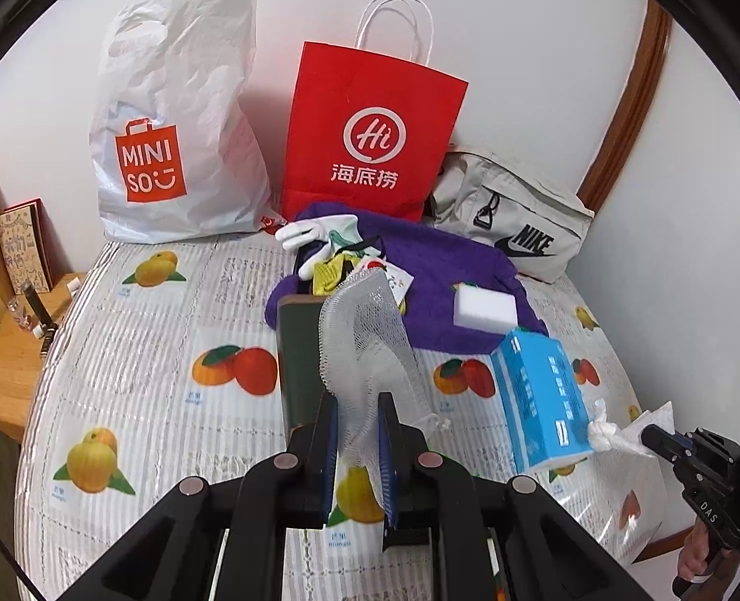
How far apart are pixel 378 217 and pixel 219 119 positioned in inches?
10.75

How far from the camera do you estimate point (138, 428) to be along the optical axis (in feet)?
0.633

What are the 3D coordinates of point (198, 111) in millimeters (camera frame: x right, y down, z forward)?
(-169, -198, 232)

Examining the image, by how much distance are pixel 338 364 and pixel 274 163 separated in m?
0.445

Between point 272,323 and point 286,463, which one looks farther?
point 272,323

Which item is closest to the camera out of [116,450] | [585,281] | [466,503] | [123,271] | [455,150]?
[466,503]

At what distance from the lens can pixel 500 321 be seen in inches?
13.99

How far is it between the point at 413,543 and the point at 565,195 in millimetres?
617

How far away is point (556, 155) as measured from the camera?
0.570 metres

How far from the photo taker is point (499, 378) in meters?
0.337

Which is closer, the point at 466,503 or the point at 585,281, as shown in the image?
the point at 466,503

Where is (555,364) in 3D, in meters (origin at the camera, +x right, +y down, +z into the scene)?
(0.215, 0.069, 0.302)

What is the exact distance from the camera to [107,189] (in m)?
0.259

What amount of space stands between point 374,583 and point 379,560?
2.1cm

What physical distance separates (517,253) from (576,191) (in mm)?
397

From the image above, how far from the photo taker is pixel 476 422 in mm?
295

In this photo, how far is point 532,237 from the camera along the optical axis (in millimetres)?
483

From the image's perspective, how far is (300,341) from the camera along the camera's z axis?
23.4cm

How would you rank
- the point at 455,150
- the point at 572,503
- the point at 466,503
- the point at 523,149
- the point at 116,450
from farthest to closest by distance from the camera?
the point at 523,149 → the point at 455,150 → the point at 572,503 → the point at 116,450 → the point at 466,503

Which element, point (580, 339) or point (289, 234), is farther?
point (580, 339)

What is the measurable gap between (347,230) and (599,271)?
68.0cm

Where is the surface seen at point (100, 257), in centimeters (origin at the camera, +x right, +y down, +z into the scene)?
(-37.4, -7.0, 30.3)

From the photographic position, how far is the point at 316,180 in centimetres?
41.6
